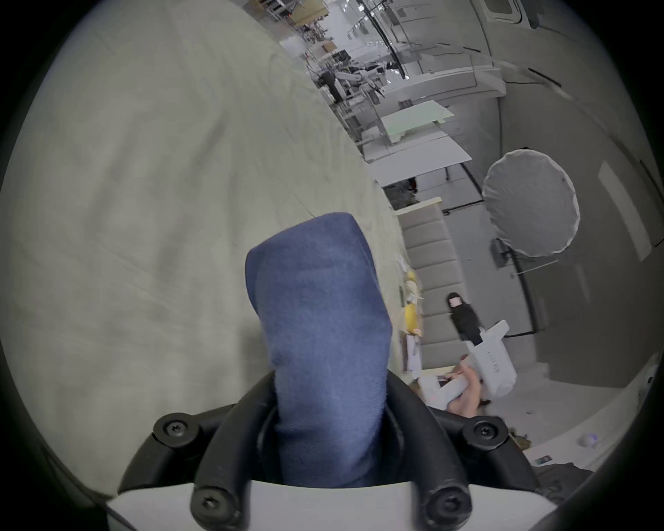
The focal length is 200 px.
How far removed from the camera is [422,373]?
0.95 metres

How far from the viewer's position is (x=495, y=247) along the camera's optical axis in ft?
16.90

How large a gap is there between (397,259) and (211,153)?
904 millimetres

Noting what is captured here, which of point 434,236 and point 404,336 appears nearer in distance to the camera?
point 404,336

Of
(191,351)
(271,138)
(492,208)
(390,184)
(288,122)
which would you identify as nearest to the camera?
(191,351)

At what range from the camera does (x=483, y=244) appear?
5714mm

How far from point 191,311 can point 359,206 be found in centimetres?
54.7

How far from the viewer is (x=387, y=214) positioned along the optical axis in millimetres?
1006

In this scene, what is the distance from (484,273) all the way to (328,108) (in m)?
7.14

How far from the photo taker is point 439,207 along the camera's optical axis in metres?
1.27

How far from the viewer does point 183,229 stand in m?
0.13

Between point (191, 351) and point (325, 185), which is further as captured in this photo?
point (325, 185)

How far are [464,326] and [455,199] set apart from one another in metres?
9.27

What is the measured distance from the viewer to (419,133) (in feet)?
10.07

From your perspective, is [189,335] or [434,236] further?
[434,236]

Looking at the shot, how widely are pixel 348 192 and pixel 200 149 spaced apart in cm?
43.5

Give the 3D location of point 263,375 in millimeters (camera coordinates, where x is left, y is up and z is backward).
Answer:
(66, -106, -164)

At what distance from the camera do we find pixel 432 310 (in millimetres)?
1065

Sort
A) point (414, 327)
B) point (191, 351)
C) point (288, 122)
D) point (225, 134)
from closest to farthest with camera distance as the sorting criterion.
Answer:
point (191, 351) < point (225, 134) < point (288, 122) < point (414, 327)

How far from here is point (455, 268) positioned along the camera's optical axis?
1.08 m

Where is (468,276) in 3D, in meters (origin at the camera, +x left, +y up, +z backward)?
(-4.756, -0.342, -5.844)

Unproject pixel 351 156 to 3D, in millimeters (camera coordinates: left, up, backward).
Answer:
(-77, 437, -704)

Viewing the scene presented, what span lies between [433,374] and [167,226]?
1244mm
